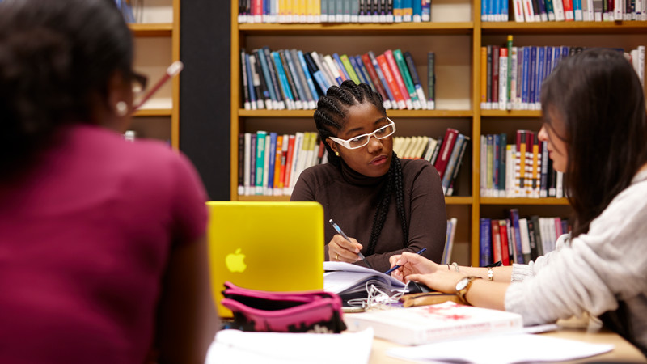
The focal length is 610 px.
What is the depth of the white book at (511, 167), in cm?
304.3
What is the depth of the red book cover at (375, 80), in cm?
308.0
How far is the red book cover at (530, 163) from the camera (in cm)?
303.3
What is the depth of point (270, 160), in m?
3.121
